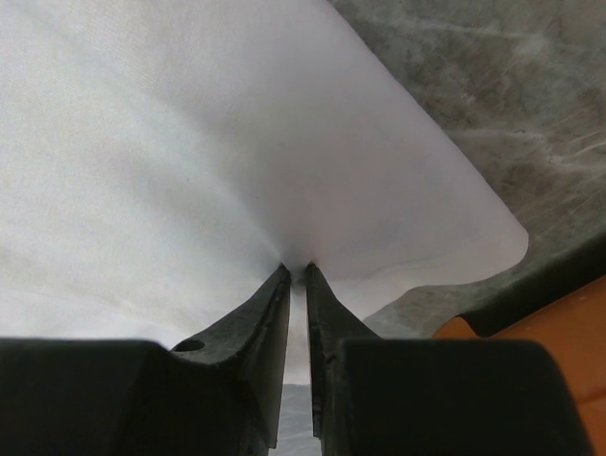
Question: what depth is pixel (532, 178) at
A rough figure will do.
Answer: 14 cm.

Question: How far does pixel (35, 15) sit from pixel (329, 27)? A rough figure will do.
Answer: 6 cm.

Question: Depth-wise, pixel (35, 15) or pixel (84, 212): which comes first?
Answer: Pixel (35, 15).

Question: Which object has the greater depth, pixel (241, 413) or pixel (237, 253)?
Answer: Pixel (237, 253).

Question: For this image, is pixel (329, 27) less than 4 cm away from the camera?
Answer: No.

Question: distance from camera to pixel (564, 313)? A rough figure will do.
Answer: 17 cm.

